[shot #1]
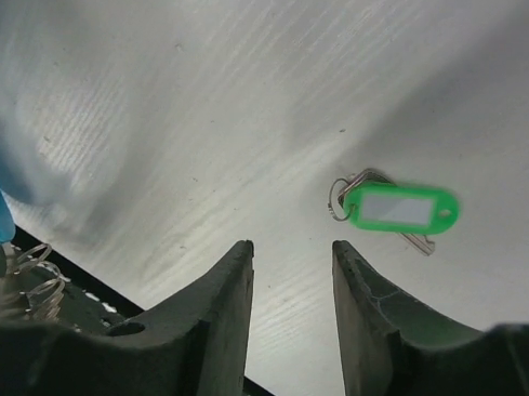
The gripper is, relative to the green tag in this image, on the left.
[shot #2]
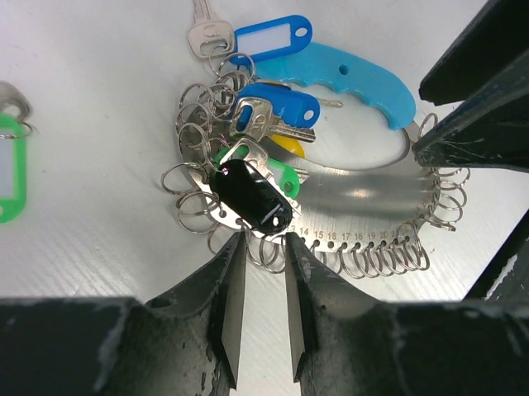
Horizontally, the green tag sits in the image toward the left.
